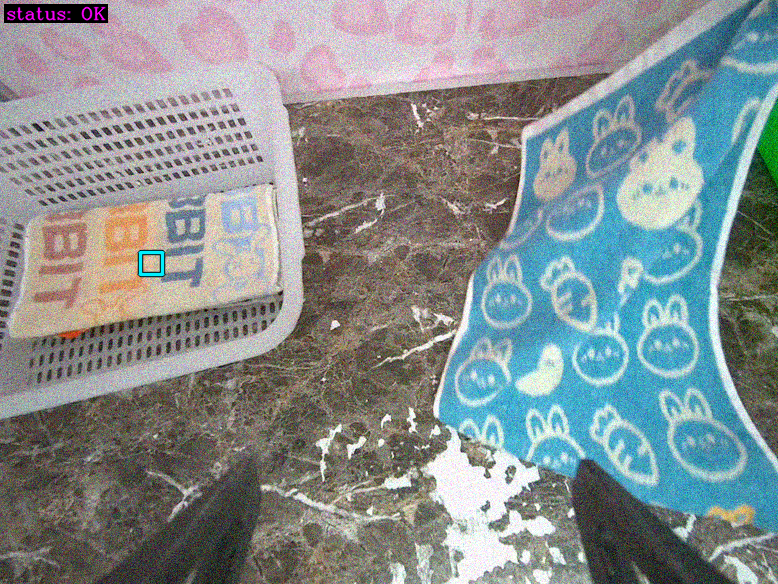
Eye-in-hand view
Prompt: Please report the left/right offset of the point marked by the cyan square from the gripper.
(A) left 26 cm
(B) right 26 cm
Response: (A)

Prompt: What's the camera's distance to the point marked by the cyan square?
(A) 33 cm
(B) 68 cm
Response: (A)

